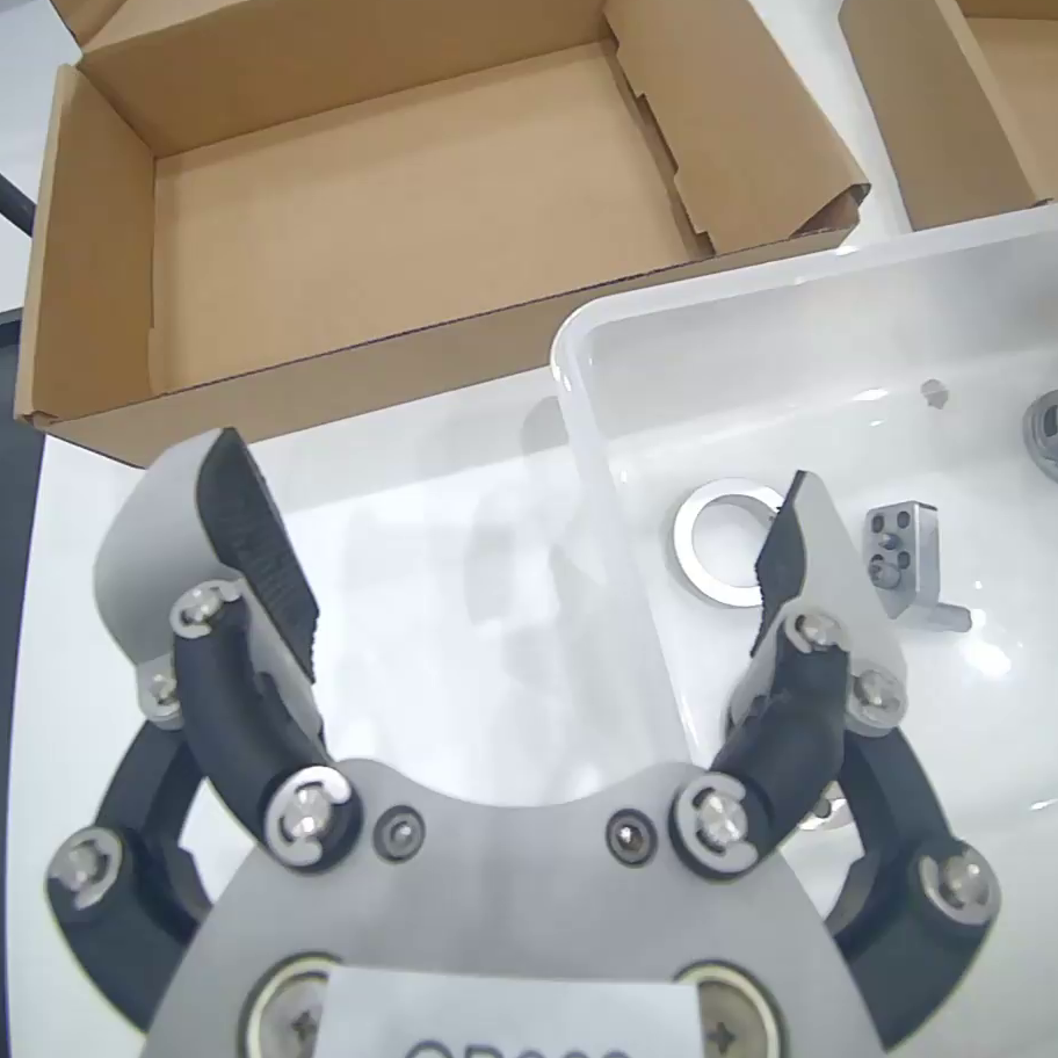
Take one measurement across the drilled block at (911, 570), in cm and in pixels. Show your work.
Real span ≈ 4.9 cm
Edges: (890, 505), (930, 630)
Span in pixels = √((930 − 890)² + (630 − 505)²) = 131 px
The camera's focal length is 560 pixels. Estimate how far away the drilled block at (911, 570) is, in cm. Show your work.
Depth = focal length × real span / span in pixels = 560 × 4.9 / 131 = 20.9 cm
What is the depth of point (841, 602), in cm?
8.8
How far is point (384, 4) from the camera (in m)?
0.286
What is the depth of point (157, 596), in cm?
8.5
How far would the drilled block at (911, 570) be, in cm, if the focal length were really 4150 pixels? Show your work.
Depth = focal length × real span / span in pixels = 4150 × 4.9 / 131 = 155.2 cm
